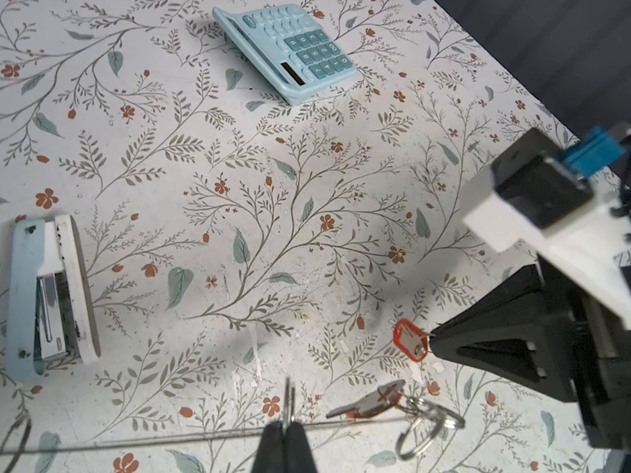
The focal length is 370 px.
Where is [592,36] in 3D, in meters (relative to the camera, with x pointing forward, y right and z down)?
(0.540, 0.372, -0.255)

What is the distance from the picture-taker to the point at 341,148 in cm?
41.0

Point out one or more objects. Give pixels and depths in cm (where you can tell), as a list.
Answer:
- pale blue stapler [50, 297]: 23.3 cm
- keyring [153, 439]
- blue calculator [290, 48]: 41.4 cm

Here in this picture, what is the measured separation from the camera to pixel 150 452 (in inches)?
9.56

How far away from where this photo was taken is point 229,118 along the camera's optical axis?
37.5cm

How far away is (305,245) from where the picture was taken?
34.7cm

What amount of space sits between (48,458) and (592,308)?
32.3 cm

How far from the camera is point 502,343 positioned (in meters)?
0.26

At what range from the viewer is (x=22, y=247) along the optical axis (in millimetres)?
238

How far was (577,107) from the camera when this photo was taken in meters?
0.59

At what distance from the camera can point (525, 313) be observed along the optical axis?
0.717 ft

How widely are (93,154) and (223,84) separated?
15.2 cm

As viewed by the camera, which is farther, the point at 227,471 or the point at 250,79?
the point at 250,79

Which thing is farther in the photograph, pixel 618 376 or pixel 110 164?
pixel 110 164

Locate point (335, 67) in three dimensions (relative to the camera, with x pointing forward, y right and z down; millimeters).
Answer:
(433, 20, -183)

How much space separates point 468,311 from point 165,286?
0.22 meters

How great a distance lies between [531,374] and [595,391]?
0.04 metres

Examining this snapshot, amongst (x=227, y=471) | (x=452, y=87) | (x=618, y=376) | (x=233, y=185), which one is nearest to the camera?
(x=618, y=376)
